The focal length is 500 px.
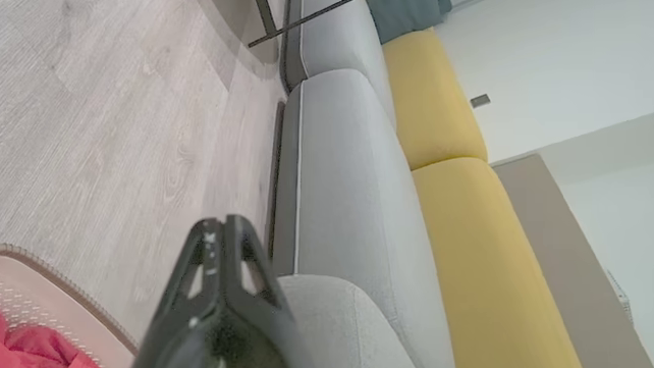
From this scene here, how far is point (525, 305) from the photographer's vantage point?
67.88 inches

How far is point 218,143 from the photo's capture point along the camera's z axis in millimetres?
1294

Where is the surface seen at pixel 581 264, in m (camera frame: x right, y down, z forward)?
(1.004, 0.320, 2.206)

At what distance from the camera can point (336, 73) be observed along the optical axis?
6.292ft

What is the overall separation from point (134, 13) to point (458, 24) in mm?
3573

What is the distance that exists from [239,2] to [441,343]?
139.9cm

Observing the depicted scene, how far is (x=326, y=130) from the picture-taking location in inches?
64.56

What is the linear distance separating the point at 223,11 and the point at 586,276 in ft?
5.68

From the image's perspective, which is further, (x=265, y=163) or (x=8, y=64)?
(x=265, y=163)

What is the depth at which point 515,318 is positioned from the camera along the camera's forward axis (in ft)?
5.57

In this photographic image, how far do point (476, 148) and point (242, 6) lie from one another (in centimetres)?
122.4

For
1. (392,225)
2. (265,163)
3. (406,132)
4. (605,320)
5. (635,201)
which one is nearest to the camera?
(392,225)

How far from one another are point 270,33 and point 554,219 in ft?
5.00

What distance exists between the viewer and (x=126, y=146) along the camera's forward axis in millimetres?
894

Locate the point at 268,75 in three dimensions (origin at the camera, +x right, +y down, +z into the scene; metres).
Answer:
(-0.235, -0.431, 1.945)

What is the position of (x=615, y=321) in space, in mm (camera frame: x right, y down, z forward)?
(1003, 483, 1952)

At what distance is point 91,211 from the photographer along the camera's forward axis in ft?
2.45

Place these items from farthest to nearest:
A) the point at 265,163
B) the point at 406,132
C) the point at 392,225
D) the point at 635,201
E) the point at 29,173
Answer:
the point at 635,201 > the point at 406,132 > the point at 265,163 > the point at 392,225 > the point at 29,173

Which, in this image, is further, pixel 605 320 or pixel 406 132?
pixel 406 132

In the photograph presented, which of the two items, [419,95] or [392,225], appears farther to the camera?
[419,95]

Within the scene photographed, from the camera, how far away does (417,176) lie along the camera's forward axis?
2.30m

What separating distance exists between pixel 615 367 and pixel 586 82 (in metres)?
1.89

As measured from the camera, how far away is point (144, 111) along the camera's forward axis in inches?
38.90
